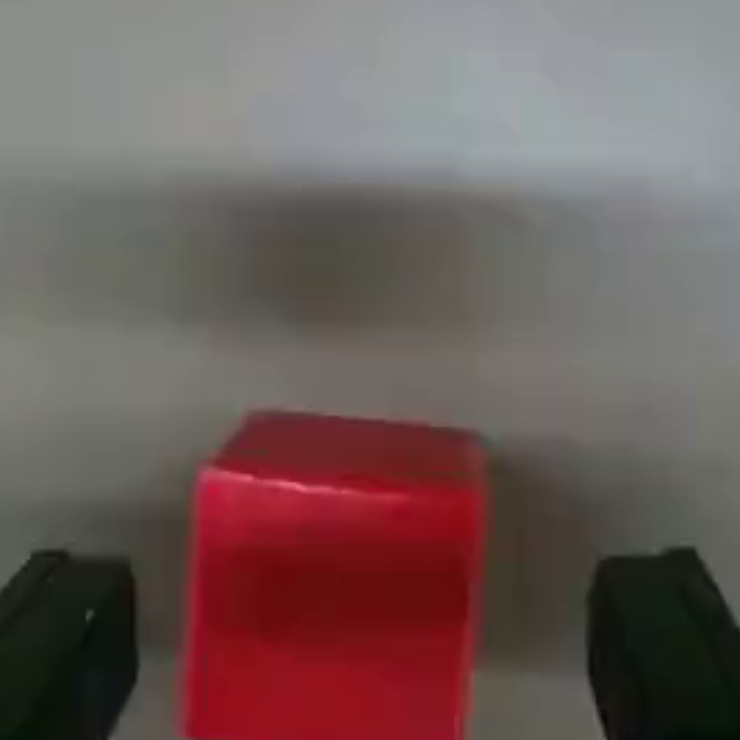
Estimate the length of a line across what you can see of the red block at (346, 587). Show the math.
True span ≈ 4.6 cm
Endpoints: (188, 573), (478, 599)
Span in the image = √((478 - 188)² + (599 - 573)²) = 291 px
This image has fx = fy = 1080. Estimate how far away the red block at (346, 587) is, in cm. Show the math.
Depth = focal length · true span / span in the image = 1080 · 4.6 / 291 = 17.1 cm
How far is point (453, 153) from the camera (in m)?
0.223
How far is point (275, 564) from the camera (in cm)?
16.9
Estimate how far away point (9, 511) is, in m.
0.227
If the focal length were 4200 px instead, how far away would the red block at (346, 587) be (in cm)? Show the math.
Depth = focal length · true span / span in the image = 4200 · 4.6 / 291 = 66.4 cm
